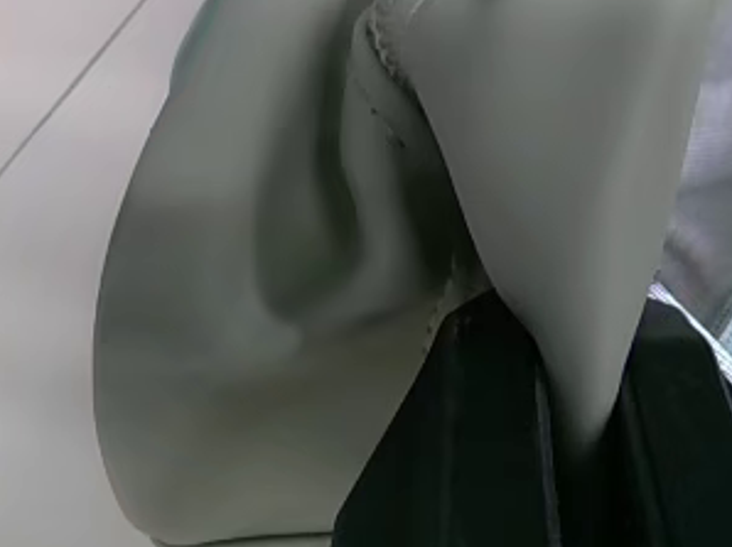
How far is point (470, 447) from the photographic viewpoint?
6.3cm

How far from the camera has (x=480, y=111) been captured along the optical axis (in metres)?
0.074

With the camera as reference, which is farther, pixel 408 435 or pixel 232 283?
pixel 232 283

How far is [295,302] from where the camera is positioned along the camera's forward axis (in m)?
0.092

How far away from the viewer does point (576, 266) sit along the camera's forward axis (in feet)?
0.226

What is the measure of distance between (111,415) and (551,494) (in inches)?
1.98

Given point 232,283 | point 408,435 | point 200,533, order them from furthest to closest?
1. point 200,533
2. point 232,283
3. point 408,435

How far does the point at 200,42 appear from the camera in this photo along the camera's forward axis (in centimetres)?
9.1

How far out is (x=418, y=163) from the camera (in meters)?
0.088

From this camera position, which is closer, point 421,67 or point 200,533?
point 421,67

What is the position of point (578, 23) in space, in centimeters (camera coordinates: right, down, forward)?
(1.6, -1.8, 6.9)

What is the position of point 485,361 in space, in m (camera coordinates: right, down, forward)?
(0.009, 0.006, 0.069)

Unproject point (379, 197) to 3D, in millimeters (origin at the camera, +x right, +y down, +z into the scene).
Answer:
(1, -7, 90)

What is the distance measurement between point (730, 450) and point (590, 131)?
2.4 centimetres

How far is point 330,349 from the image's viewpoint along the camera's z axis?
96mm

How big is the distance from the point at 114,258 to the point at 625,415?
48 millimetres

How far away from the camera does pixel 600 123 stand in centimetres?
6.7

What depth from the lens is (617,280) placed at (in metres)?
0.069

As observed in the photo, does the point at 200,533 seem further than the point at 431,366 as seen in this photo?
Yes

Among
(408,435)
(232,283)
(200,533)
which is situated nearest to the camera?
(408,435)
